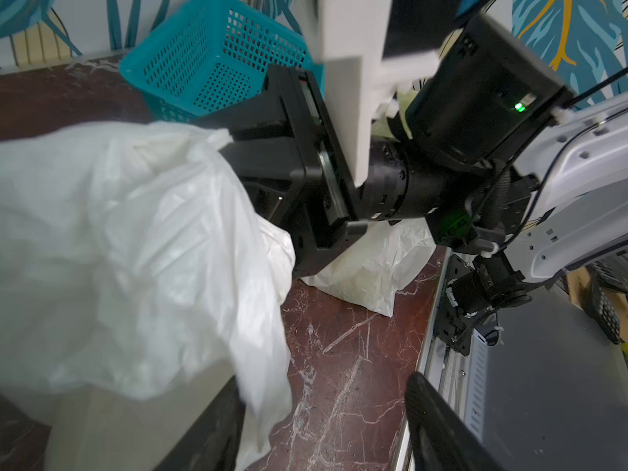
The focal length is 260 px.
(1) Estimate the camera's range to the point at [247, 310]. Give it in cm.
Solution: 7.8 cm.
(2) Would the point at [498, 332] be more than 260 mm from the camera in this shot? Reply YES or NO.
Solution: YES
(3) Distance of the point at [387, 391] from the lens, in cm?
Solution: Roughly 36.8 cm from the viewpoint.
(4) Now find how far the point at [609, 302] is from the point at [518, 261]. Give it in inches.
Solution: roughly 25.0 in
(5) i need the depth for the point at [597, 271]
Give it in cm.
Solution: I'd say 74.4 cm.
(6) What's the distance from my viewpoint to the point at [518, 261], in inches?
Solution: 14.5 in from the camera.
